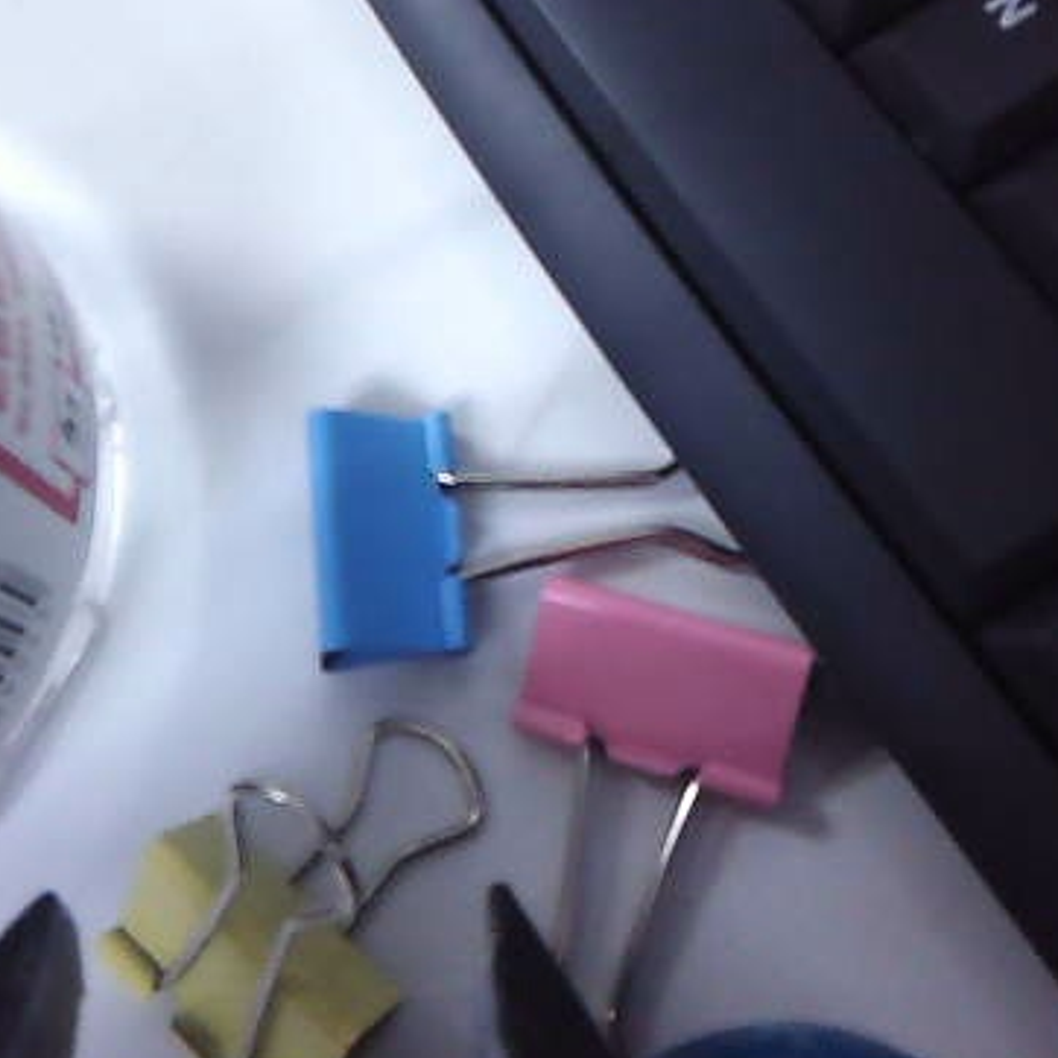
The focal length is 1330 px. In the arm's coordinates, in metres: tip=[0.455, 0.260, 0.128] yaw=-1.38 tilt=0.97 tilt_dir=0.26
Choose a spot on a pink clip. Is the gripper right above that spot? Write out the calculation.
Pink clip: at (685, 694)
Where the gripper would land: (353, 926)
Offset right in the image: about 0.031 m
Offset up in the image: about 0.020 m
Image right, in the arm's axes = (cos(yaw), sin(yaw)) = (cos(-1.38), sin(-1.38)) = (0.190, -0.982)
Image up, in the arm's axes = (-sin(yaw), cos(yaw)) = (0.982, 0.190)
Move = offset right * image right + offset up * image up = 0.031 * (0.190, -0.982) + 0.020 * (0.982, 0.190) = (0.026, -0.027) m
New position = tip + move = (0.455, 0.260) + (0.026, -0.027) = (0.481, 0.233) m
Distance to move = sqrt(0.026^2 + (-0.027)^2) = 0.037 m
Lined up (within 0.02 m)? 0.037 >= 0.02, so no
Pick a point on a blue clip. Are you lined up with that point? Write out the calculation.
Blue clip: at (387, 518)
Where the gripper would land: (353, 926)
Offset right in the image: about 0.002 m
Offset up in the image: about 0.038 m
Image right, in the arm's axes = (cos(yaw), sin(yaw)) = (cos(-1.38), sin(-1.38)) = (0.190, -0.982)
Image up, in the arm's axes = (-sin(yaw), cos(yaw)) = (0.982, 0.190)
Move = offset right * image right + offset up * image up = 0.002 * (0.190, -0.982) + 0.038 * (0.982, 0.190) = (0.038, 0.005) m
New position = tip + move = (0.455, 0.260) + (0.038, 0.005) = (0.493, 0.265) m
Distance to move = sqrt(0.038^2 + 0.005^2) = 0.038 m
Lined up (within 0.02 m)? 0.038 >= 0.02, so no
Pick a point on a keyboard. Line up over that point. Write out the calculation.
Keyboard: at (875, 36)
Where the gripper would land: (353, 926)
Offset right in the image: about 0.051 m
Offset up in the image: about 0.082 m
Image right, in the arm's axes = (cos(yaw), sin(yaw)) = (cos(-1.38), sin(-1.38)) = (0.190, -0.982)
Image up, in the arm's axes = (-sin(yaw), cos(yaw)) = (0.982, 0.190)
Move = offset right * image right + offset up * image up = 0.051 * (0.190, -0.982) + 0.082 * (0.982, 0.190) = (0.090, -0.035) m
New position = tip + move = (0.455, 0.260) + (0.090, -0.035) = (0.545, 0.225) m
Distance to move = sqrt(0.090^2 + (-0.035)^2) = 0.097 m
Lined up to begin with (within 0.02 m)? 0.097 >= 0.02, so no
